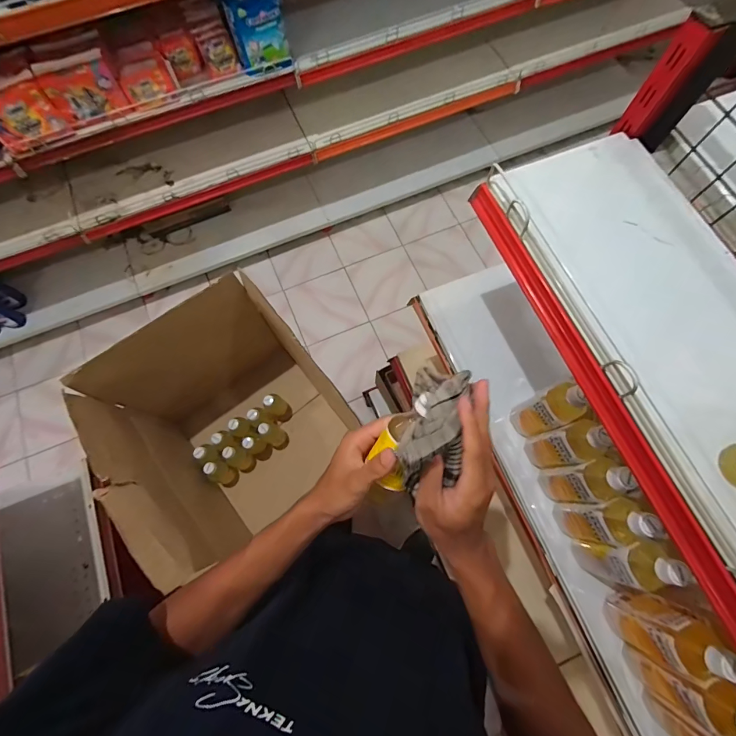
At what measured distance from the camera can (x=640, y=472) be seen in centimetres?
44.9

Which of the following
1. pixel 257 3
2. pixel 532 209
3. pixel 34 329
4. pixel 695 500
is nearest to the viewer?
pixel 695 500

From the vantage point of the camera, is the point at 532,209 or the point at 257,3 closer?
the point at 532,209

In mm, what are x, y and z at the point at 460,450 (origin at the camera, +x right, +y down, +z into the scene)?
(83, 75, 338)

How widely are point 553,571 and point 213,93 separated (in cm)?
153.1

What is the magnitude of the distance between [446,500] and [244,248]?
65.50 inches

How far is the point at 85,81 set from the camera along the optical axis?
101.8 centimetres

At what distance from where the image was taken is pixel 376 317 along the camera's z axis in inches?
65.16

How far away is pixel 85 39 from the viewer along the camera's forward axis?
1018 mm

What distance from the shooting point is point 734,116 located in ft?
1.523

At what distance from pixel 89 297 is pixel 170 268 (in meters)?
0.344

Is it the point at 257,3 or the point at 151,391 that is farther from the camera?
the point at 257,3

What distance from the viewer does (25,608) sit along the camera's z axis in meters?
0.779

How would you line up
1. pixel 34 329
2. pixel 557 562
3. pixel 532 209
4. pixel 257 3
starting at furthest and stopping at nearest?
pixel 34 329 > pixel 257 3 > pixel 557 562 > pixel 532 209

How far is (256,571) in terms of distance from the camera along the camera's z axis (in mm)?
392

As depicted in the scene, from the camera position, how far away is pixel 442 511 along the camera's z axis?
342 mm

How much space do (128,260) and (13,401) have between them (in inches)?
29.32

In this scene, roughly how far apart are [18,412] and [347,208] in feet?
5.392

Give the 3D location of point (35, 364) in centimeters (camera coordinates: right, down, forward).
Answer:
(-138.9, -1.4, 155.5)

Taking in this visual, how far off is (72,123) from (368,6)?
1123mm

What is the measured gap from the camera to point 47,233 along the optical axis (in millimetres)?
1299

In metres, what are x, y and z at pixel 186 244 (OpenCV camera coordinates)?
(-0.833, -0.565, 1.713)

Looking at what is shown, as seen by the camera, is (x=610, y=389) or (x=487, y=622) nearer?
(x=487, y=622)
